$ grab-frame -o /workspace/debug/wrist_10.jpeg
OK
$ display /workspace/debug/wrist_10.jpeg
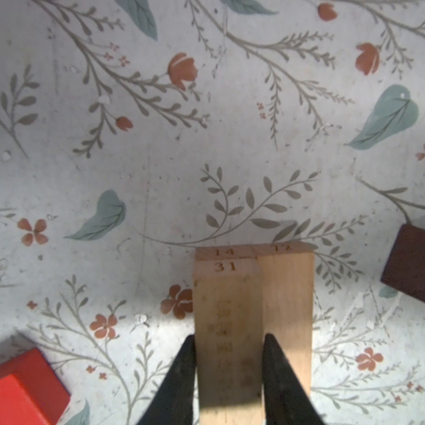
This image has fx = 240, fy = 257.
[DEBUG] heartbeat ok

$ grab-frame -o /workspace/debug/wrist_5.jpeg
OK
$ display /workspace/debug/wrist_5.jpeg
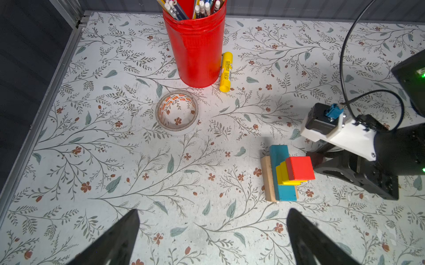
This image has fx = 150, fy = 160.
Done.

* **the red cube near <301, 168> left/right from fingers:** right 13 cm
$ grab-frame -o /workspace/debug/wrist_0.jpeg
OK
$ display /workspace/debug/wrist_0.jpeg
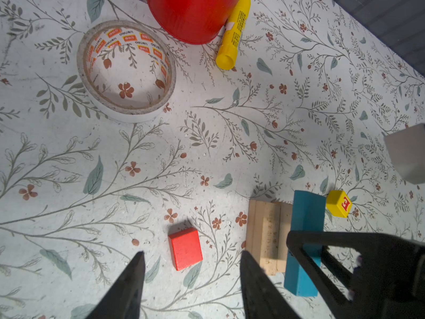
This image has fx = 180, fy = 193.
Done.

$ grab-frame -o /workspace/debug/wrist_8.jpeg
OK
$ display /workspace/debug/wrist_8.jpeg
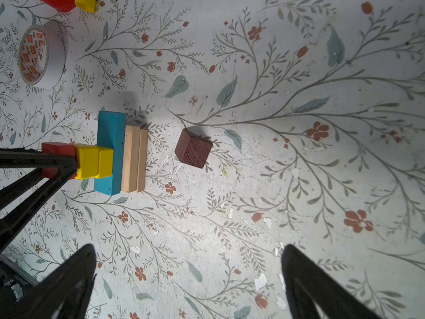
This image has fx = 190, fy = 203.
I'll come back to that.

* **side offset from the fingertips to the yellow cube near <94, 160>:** left 9 cm
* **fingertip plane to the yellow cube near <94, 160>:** 10 cm
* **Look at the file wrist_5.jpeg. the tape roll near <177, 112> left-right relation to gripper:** left
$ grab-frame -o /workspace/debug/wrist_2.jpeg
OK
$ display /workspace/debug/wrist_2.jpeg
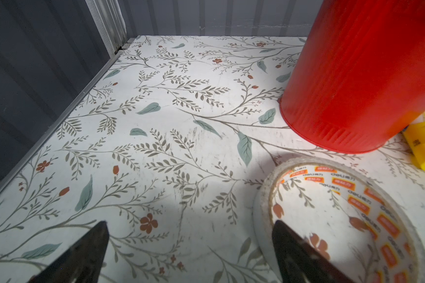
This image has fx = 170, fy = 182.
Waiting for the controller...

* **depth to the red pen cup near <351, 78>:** 12 cm
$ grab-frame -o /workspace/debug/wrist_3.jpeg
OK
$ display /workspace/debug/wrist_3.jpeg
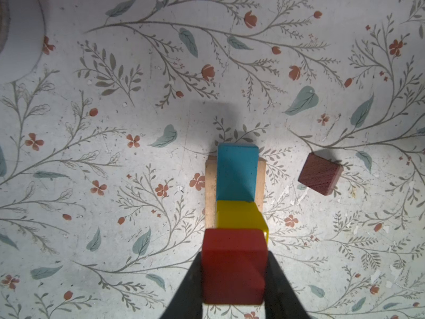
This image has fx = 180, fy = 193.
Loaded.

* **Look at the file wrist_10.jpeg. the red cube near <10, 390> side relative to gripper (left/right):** left
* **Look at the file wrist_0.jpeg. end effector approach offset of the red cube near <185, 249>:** 6 cm
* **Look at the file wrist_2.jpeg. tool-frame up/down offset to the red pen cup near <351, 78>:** up 7 cm
